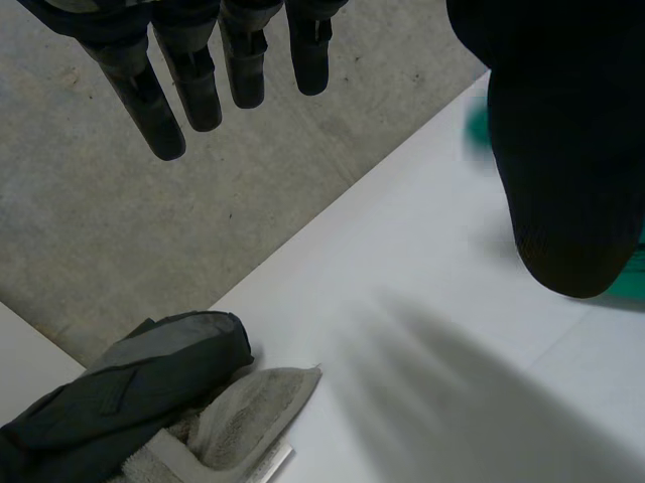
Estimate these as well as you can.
Prompt: From the camera's point of view, is the spot at (456, 79) or the grey towel at (243, 417) farther away?
Response: the spot at (456, 79)

Prompt: What's the as-the-crow-flies distance from the grey towel at (243, 417) to the spot at (587, 441)?
Response: about 9.5 in

Prompt: What's the straight distance from the spot at (371, 268) over to the spot at (335, 92)?
Response: about 15.8 in

Prompt: Please tell me whether the spot at (360, 44) or the spot at (393, 348) is farther from the camera.
Response: the spot at (360, 44)

